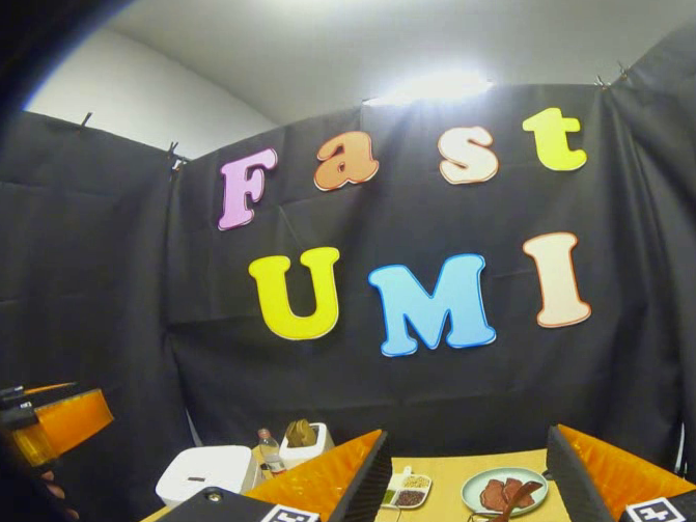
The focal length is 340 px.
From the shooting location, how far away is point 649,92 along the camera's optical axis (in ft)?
1.952

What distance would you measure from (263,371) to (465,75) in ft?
9.808

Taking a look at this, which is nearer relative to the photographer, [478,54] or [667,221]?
[667,221]

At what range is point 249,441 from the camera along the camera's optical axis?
1112 mm

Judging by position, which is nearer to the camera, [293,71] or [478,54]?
[478,54]

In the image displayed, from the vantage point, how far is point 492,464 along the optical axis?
0.644 m

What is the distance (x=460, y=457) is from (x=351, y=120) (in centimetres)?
133.0

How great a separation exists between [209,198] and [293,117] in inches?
98.86

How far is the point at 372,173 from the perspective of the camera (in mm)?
1080

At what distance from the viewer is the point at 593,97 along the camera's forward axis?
0.847m

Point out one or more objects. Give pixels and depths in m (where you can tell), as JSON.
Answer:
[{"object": "cooker", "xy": [205, 472]}, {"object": "green plate", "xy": [474, 491], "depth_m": 0.539}]

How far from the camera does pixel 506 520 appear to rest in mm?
301

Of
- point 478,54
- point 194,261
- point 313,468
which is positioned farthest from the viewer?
point 478,54

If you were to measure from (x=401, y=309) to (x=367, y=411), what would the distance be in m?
0.383

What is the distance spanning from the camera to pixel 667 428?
1.498 ft

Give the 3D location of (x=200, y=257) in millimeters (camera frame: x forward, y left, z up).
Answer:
(1239, 598, 30)

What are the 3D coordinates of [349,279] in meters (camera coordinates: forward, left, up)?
(1.038, -0.002, -0.065)

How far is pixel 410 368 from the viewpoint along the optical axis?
36.32 inches
